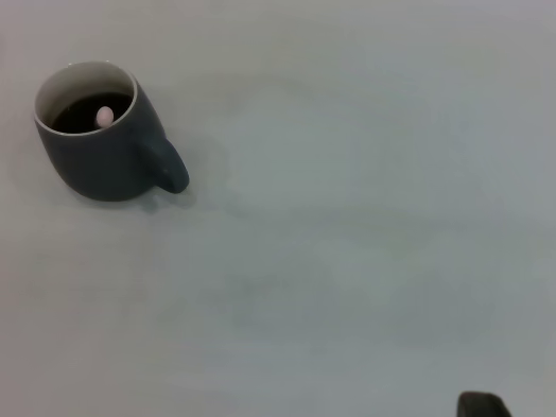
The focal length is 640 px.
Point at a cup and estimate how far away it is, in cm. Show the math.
Location: (111, 163)
Endpoints: (54, 167), (155, 111)
Size in pixels = √((155 - 54)² + (167 - 111)²) = 115 px
True size ≈ 9.8 cm
Depth = focal length × true size / size in pixels = 640 × 9.8 / 115 = 54.5 cm
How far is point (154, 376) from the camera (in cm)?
50.4
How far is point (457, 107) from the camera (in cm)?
64.3
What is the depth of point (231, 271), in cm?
54.9
